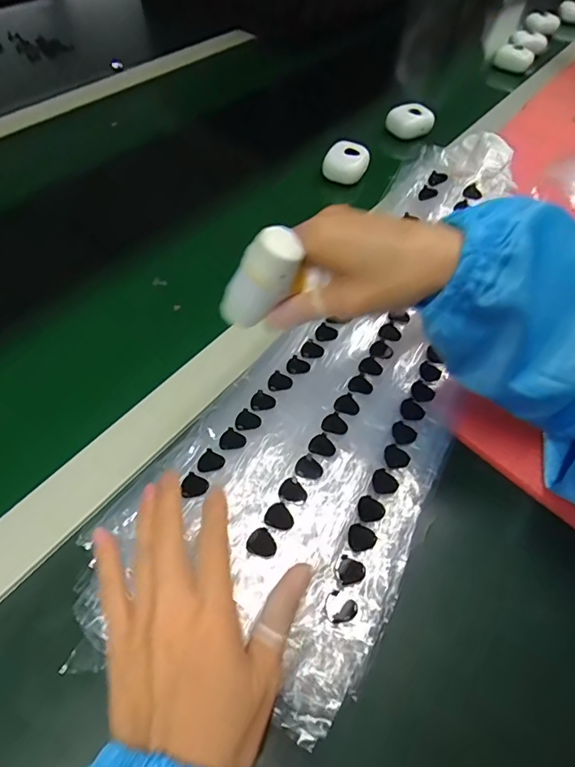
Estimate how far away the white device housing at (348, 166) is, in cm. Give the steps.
Opposite edges: (322, 163), (369, 163)
True span ~ 5.3 cm
Span in the image = 369 - 322 = 47 px
Focal length ~ 460 px
Distance = focal length * true span / span in the image = 460 * 5.3 / 47 = 51.9 cm
